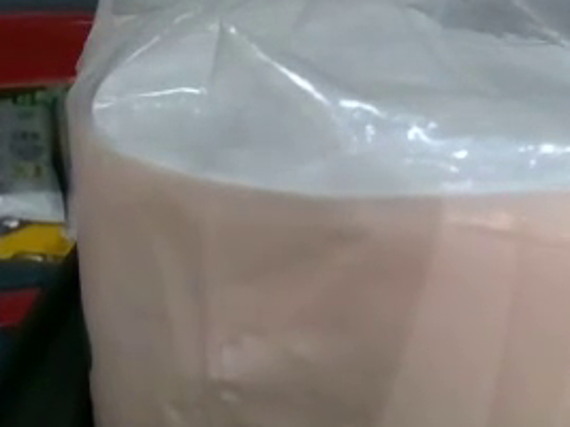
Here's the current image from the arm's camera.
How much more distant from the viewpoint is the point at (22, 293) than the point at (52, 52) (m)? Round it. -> 0.35
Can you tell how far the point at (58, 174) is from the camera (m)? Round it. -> 0.75
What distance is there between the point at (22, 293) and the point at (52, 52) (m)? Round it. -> 0.42
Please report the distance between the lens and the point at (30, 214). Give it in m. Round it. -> 0.73
